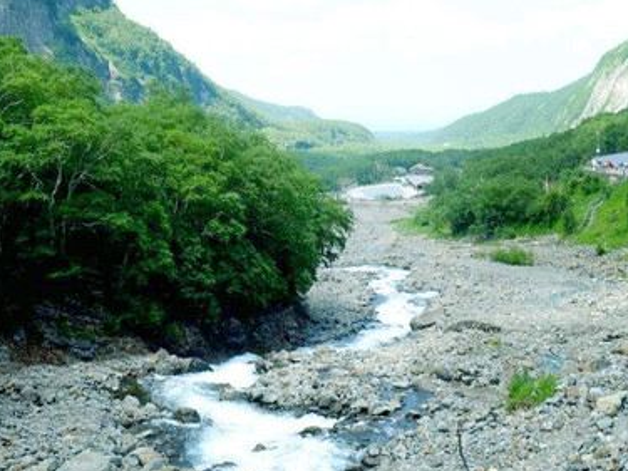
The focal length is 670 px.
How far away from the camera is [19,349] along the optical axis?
32.1 meters

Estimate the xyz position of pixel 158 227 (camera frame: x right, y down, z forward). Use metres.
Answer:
(-8.43, -0.45, 37.45)

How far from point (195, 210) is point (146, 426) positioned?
52.9ft

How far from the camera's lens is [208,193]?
39733 millimetres

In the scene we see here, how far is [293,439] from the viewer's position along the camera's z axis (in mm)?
26516

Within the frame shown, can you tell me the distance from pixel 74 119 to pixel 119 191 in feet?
17.0

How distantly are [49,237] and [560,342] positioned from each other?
27.6 metres

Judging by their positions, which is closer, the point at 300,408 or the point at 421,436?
the point at 421,436

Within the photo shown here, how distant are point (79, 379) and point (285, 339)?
17088 mm

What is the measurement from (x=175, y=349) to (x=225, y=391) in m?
7.35

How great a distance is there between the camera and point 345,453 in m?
24.8

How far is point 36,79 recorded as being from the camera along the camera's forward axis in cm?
3281

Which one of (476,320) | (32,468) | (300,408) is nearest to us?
(32,468)

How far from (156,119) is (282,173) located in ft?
29.7

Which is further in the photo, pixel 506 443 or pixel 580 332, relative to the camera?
pixel 580 332

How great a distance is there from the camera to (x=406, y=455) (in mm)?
23570

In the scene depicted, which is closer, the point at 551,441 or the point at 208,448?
the point at 551,441

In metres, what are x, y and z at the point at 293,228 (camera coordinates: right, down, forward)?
(-1.34, -0.45, 46.83)

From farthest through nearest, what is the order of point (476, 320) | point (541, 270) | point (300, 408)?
point (541, 270)
point (476, 320)
point (300, 408)

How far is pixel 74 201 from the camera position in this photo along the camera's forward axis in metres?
33.9

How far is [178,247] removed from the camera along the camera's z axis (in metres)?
39.7

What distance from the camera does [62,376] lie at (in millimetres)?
30695

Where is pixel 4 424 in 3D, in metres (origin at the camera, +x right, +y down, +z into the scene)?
(-10.84, 6.66, 24.52)
